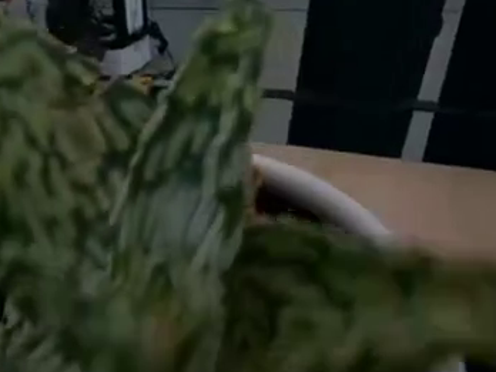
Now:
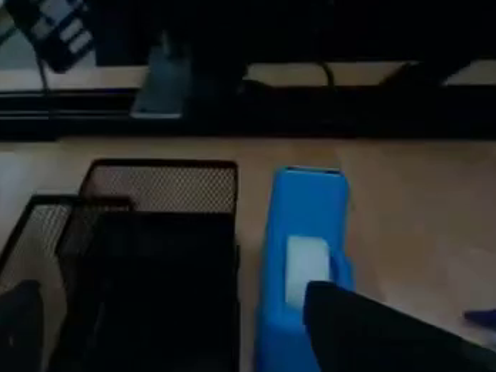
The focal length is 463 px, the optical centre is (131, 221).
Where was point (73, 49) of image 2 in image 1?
moved
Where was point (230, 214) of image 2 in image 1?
out of view
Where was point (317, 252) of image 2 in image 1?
out of view
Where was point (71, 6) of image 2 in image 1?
out of view
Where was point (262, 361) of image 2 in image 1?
out of view
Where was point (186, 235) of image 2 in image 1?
out of view
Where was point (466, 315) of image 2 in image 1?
out of view
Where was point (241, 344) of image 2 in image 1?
out of view
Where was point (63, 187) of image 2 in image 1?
out of view
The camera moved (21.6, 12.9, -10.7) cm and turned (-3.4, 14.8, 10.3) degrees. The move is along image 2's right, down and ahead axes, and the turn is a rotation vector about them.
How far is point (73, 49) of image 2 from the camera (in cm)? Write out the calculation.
Match in image 1: it moved, so can't triangulate
Depth: about 27.7 cm
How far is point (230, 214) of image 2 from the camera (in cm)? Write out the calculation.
Match in image 1: out of view, so can't triangulate
Depth: about 36.4 cm
